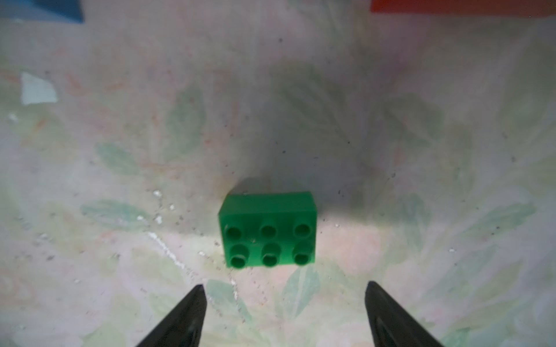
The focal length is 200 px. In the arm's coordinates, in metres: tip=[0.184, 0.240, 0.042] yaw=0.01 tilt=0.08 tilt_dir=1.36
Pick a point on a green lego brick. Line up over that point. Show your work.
Green lego brick: at (267, 223)
Going straight down, the gripper lands at: (281, 246)
Gap right in the image ≈ -0.007 m
Gap up in the image ≈ 0.032 m
Image right, in the arm's axes = (cos(yaw), sin(yaw)) = (cos(0.01), sin(0.01)) = (1.000, 0.010)
Image up, in the arm's axes = (-sin(yaw), cos(yaw)) = (-0.010, 1.000)
Move = gap right · image right + gap up · image up = -0.007 · (1.000, 0.010) + 0.032 · (-0.010, 1.000) = (-0.007, 0.032) m
New position = tip + move = (0.184, 0.240) + (-0.007, 0.032) = (0.177, 0.272) m
Distance to move = √((-0.007)² + 0.032²) = 0.033 m
Already lined up (within 0.02 m)? 0.033 ≥ 0.02, so no
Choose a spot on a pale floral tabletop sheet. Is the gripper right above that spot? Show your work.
Pale floral tabletop sheet: at (165, 105)
Going straight down, the gripper lands at: (281, 246)
Gap right in the image ≈ -0.053 m
Gap up in the image ≈ 0.079 m
Image right, in the arm's axes = (cos(yaw), sin(yaw)) = (cos(0.01), sin(0.01)) = (1.000, 0.010)
Image up, in the arm's axes = (-sin(yaw), cos(yaw)) = (-0.010, 1.000)
Move = gap right · image right + gap up · image up = -0.053 · (1.000, 0.010) + 0.079 · (-0.010, 1.000) = (-0.054, 0.078) m
New position = tip + move = (0.184, 0.240) + (-0.054, 0.078) = (0.130, 0.318) m
Distance to move = √((-0.054)² + 0.078²) = 0.095 m
Lined up (within 0.02 m)? 0.095 ≥ 0.02, so no
